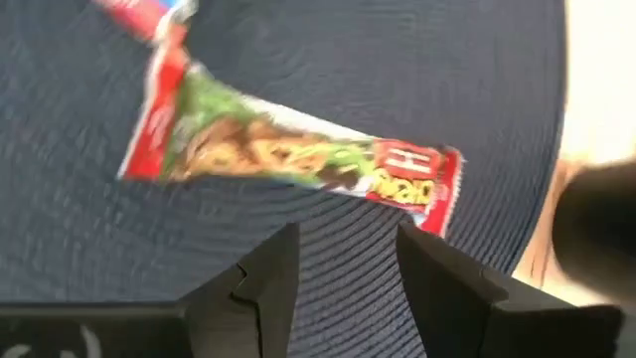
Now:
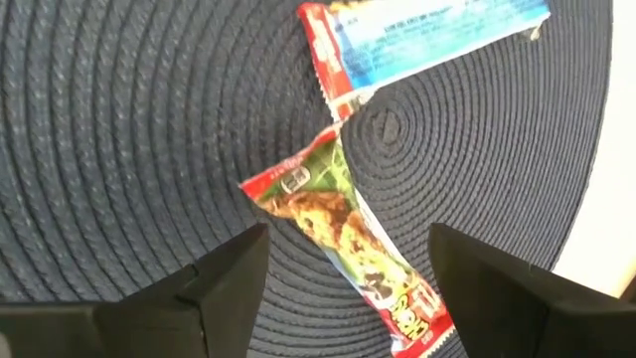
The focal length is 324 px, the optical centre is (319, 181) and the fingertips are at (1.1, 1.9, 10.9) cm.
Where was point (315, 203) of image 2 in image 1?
[212, 140]
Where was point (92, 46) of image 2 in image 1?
out of view
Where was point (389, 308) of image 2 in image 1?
[371, 190]
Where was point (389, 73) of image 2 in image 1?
out of view
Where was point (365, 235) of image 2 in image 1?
[282, 138]
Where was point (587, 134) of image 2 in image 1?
out of view
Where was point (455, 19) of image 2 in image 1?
out of view
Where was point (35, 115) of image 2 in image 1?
out of view
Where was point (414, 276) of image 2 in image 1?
[378, 144]
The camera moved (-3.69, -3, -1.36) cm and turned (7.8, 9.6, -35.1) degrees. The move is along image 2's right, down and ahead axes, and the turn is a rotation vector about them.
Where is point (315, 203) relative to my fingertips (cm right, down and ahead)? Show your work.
Same point in image 1: (212, 140)
Lens distortion: small
Corrected for the turn = (212, 140) rotated by (-7.8, -9.6, 35.1) degrees = (187, 108)
Shift in x = 187 − 315 = -128 px
Pixels from centre = 187 − 319 = -132 px
Depth = (focal length × move right − pixels from centre × move ahead) / shift = (324 × (-3.69) − (-132) × (-1.36)) / (-128) = (-1195.56 − 179.52) / (-128) = -1375.08 / (-128) = 10.7 cm
Right of the camera = (x − centre x) × depth / focal length = (315 − 319) × 10.7 / 324 = -0.1 cm
Down from the camera = (y − centre y) × depth / focal length = (203 − 181) × 10.7 / 324 = 0.7 cm
From the fingertips = (right, down, depth) − fingertips = (-0.1, 0.7, 10.7) − (1.1, 1.9, 10.9) = (-1.2, -1.2, -0.2) cm
Would closing now pinch that exact spot? maybe
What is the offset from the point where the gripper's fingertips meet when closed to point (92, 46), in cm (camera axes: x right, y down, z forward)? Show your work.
Same point in image 1: out of view, so can't triangulate
Depth by eye ≈ 9.2 cm
Right of the camera = (x − centre x) × depth / focal length = (92 − 319) × 9.2 / 324 = -6.4 cm
Down from the camera = (y − centre y) × depth / focal length = (46 − 181) × 9.2 / 324 = -3.8 cm
From the fingertips = (right, down, depth) − fingertips = (-6.4, -3.8, 9.2) − (1.1, 1.9, 10.9) = (-7.5, -5.7, -1.7) cm
Would closing now pinch that exact spot? no
